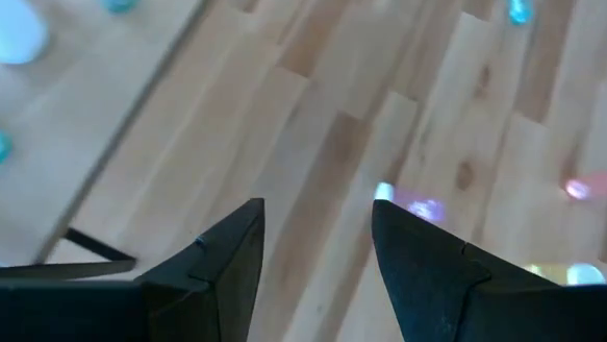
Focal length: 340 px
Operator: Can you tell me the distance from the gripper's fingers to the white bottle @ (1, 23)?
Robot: About 18.9 cm.
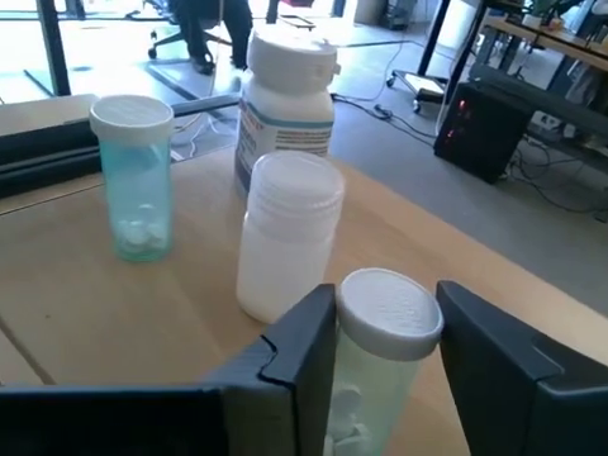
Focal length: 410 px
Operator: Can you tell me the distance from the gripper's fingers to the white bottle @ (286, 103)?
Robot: About 11.2 cm.
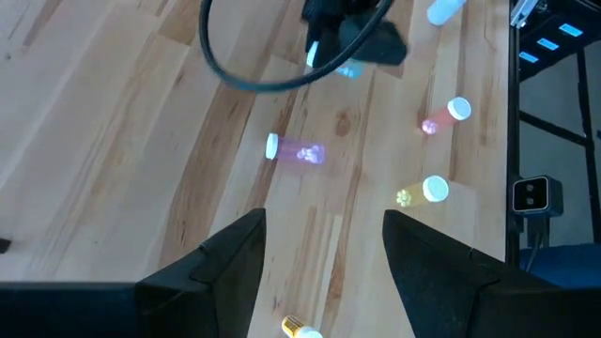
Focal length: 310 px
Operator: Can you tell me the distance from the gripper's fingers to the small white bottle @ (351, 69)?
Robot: About 30.2 cm.
